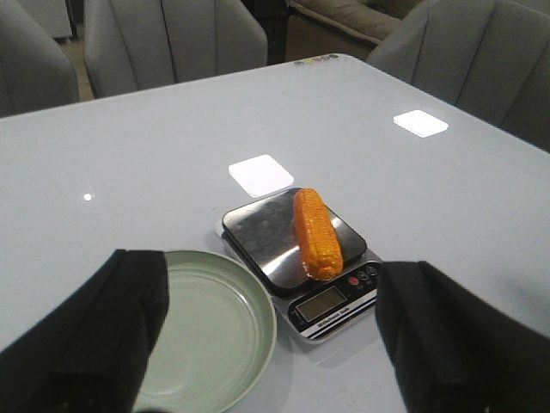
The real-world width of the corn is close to 4.1 centimeters.
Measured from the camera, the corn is 43.9 centimeters away.
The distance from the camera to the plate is 40.5 centimeters.
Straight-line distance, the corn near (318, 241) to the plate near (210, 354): 15.2 centimeters.
